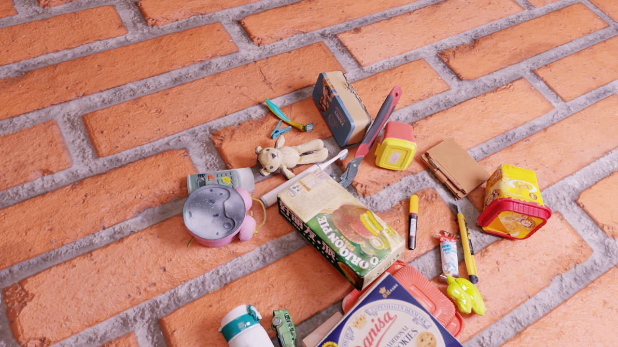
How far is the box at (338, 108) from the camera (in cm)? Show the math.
Opposite edges: (322, 72), (360, 141)
Physical size parallel to the image plane ≈ 18.0 cm
Size in the image = √((360 - 322)² + (141 - 72)²) = 79 px
Focal length ≈ 440 px
Depth = focal length · physical size / size in the image = 440 · 18.0 / 79 = 100.3 cm
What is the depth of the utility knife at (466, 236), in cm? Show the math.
Opposite edges: (458, 200), (473, 283)
Physical size parallel to the image plane ≈ 17.3 cm
Size in the image = √((473 - 458)² + (283 - 200)²) = 84 px
Depth = focal length · physical size / size in the image = 440 · 17.3 / 84 = 90.6 cm
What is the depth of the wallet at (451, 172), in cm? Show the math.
Opposite edges: (433, 146), (475, 188)
Physical size parallel to the image plane ≈ 13.3 cm
Size in the image = √((475 - 433)² + (188 - 146)²) = 59 px
Depth = focal length · physical size / size in the image = 440 · 13.3 / 59 = 99.2 cm
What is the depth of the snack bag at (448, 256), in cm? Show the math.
Opposite edges: (445, 231), (445, 281)
Physical size parallel to the image plane ≈ 10.0 cm
Size in the image = 281 - 231 = 50 px
Depth = focal length · physical size / size in the image = 440 · 10.0 / 50 = 88.0 cm
